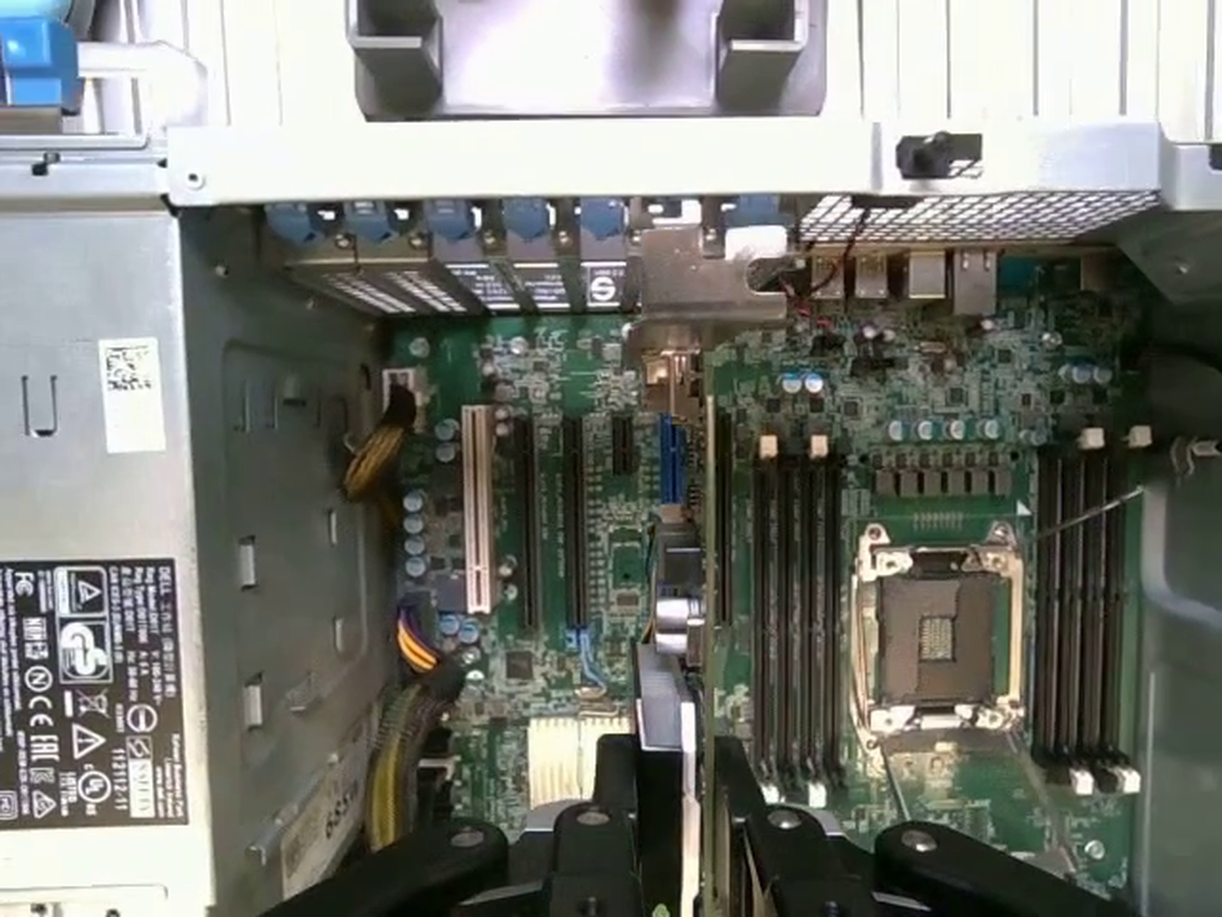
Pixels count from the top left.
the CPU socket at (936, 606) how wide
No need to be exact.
8cm

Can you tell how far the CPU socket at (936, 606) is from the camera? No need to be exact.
32cm

